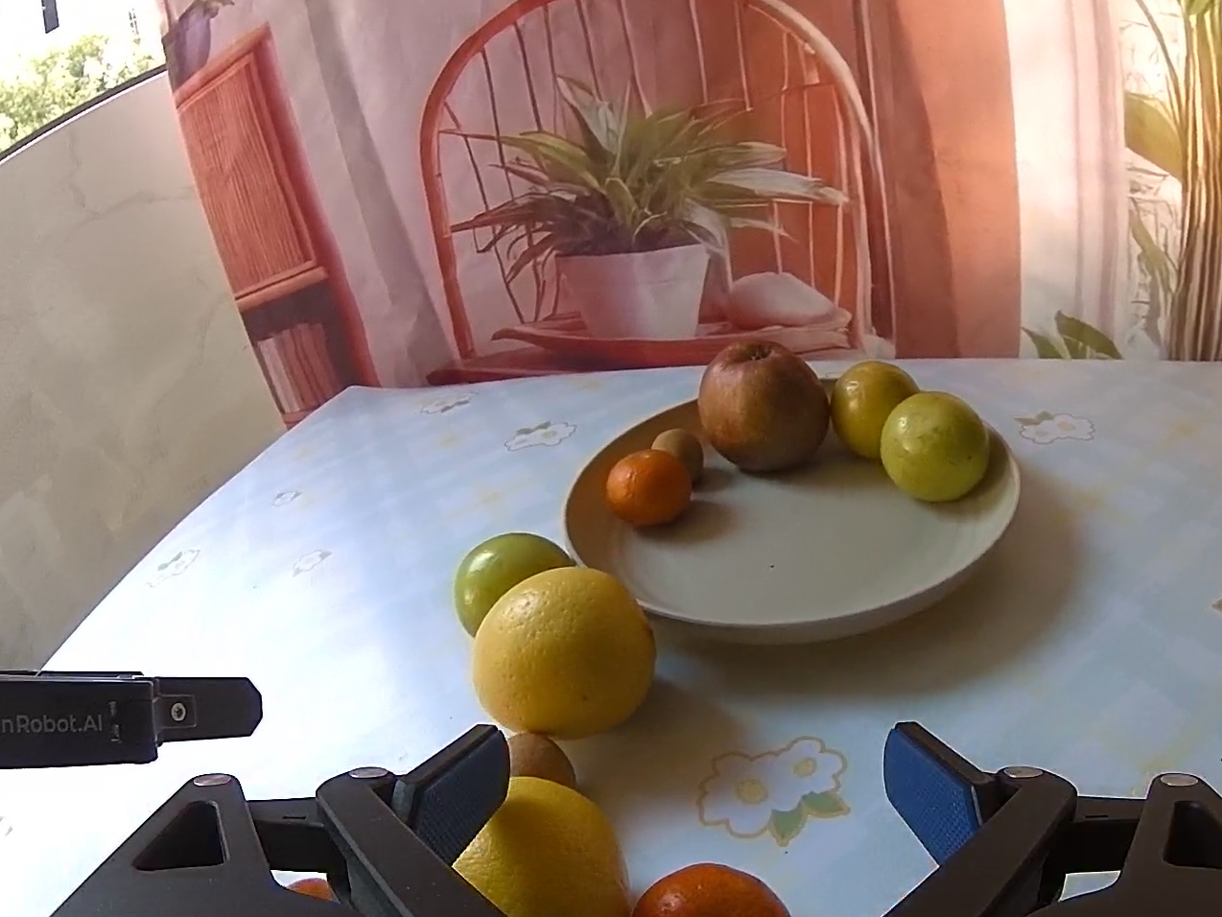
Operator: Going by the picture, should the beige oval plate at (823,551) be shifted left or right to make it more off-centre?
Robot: right
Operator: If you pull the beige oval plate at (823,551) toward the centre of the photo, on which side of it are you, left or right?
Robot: left
